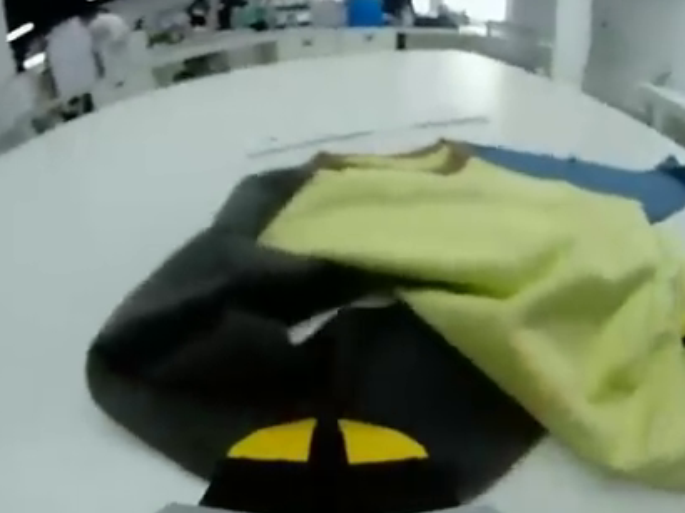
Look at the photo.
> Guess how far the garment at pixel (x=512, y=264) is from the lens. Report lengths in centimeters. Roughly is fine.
14 cm
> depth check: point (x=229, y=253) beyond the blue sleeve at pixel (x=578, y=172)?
nope
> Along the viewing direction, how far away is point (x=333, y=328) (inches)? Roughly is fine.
6 in
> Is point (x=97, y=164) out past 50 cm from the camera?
nope
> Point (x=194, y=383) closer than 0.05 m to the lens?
nope
